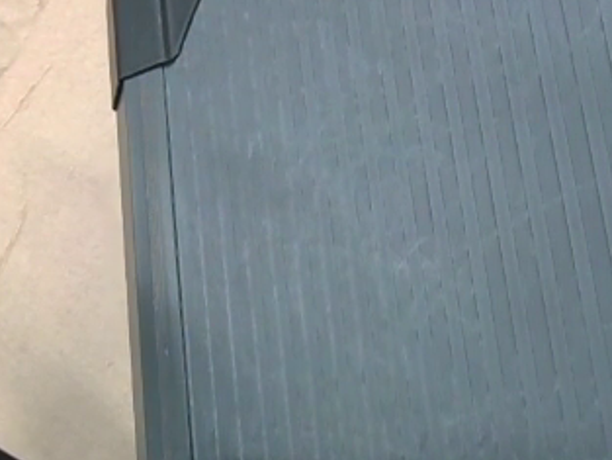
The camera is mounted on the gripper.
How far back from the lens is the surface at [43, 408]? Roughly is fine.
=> I'd estimate 31cm.
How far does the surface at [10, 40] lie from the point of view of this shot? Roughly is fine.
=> The surface at [10, 40] sits about 35cm away.
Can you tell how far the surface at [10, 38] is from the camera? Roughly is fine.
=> Approximately 35cm.
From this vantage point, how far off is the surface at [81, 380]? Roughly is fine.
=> Its depth is about 30cm.
